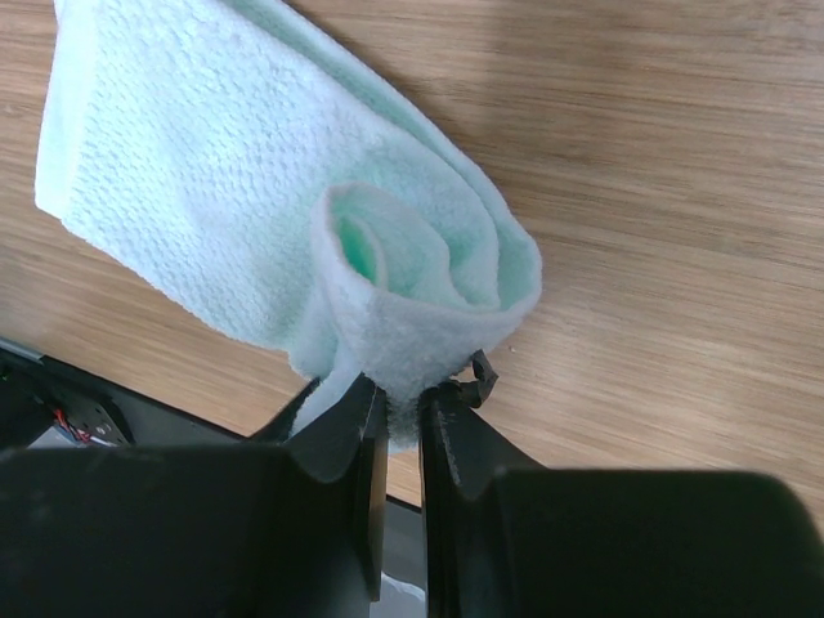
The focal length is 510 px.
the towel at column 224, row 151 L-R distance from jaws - 5.7 centimeters to the left.
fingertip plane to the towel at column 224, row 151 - 5.6 centimeters.
